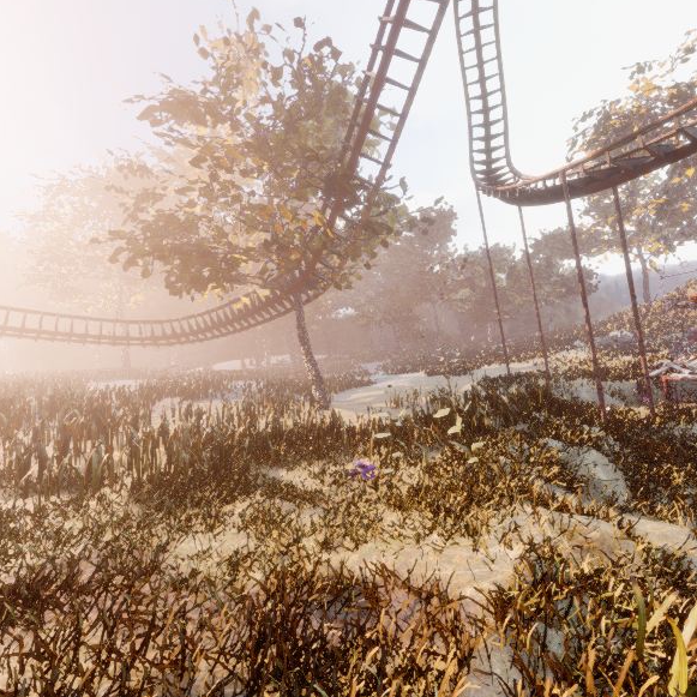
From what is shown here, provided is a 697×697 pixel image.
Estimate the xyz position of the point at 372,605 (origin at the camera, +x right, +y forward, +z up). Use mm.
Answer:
(293, 4590, -3087)

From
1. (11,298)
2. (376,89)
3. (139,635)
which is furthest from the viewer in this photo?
(11,298)

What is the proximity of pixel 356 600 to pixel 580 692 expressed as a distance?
2.67 metres

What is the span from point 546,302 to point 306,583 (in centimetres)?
8355

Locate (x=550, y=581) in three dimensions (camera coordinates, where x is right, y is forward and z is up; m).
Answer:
(2.27, 4.22, -2.62)

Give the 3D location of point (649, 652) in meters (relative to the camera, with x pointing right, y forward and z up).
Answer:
(2.94, 3.63, -2.96)

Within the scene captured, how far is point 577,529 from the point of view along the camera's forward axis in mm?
6008

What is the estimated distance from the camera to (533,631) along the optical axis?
3835 mm

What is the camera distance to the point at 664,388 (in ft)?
55.8

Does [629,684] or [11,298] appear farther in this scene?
[11,298]

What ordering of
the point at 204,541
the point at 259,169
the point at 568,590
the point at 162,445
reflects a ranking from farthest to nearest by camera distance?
the point at 259,169, the point at 162,445, the point at 204,541, the point at 568,590

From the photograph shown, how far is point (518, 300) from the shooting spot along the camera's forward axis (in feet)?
241

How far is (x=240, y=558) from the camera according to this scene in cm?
529

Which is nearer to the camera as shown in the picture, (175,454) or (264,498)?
(264,498)

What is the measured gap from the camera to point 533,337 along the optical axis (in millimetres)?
54817

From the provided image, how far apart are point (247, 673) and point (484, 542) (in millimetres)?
3783

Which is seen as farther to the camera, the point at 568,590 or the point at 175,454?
the point at 175,454

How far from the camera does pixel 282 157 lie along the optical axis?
1723 cm

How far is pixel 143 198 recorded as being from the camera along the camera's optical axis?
68.3 ft

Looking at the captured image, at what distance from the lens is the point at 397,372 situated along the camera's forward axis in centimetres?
4071

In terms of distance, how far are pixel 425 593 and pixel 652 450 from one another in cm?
1032

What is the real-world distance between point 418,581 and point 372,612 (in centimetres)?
78

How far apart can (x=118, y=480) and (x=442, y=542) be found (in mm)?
7590
